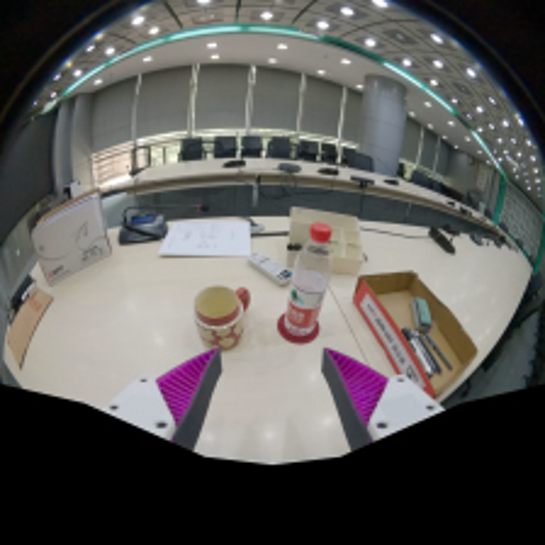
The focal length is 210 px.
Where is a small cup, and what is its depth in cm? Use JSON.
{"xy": [220, 310], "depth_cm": 33.8}
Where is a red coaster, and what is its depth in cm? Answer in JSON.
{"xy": [281, 327], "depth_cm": 43.2}
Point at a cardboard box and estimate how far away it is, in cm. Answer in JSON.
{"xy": [395, 293], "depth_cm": 55.1}
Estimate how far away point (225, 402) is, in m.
0.294
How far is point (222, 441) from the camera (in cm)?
23.6
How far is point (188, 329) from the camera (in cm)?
40.4
